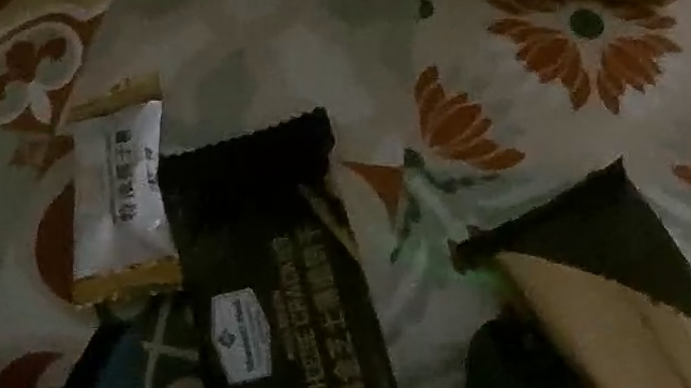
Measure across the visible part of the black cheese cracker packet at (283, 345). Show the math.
Physical span ≈ 3.4 cm
Edge pixels: (202, 371), (375, 317)
Span in the image = √((375 - 202)² + (371 - 317)²) = 181 px
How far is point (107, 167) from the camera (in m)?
0.14
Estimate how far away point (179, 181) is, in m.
0.14
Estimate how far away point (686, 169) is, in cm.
13.6
